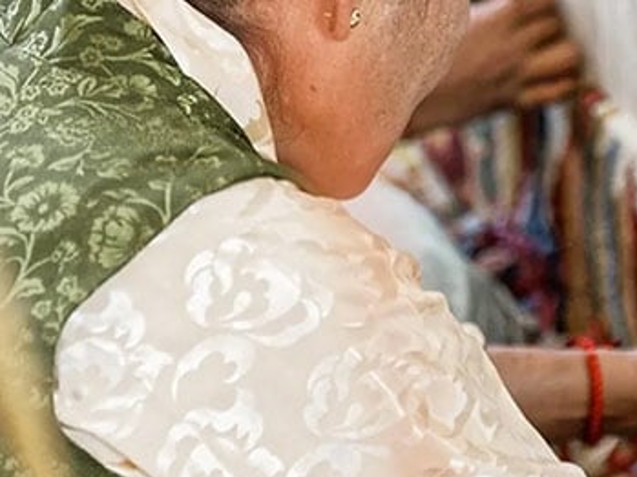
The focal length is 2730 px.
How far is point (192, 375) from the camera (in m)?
1.22
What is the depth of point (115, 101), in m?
1.25
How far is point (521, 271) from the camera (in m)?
1.97
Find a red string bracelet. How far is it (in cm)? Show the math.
Location: (594, 392)
Opposite edges: (590, 339), (595, 443)
Apparent span = sqrt((595 - 590)**2 + (443 - 339)**2) = 104 px
Actual span ~ 6.2 cm
Distance from the camera = focal length * actual span / apparent span = 2730 * 6.2 / 104 = 162.8 cm
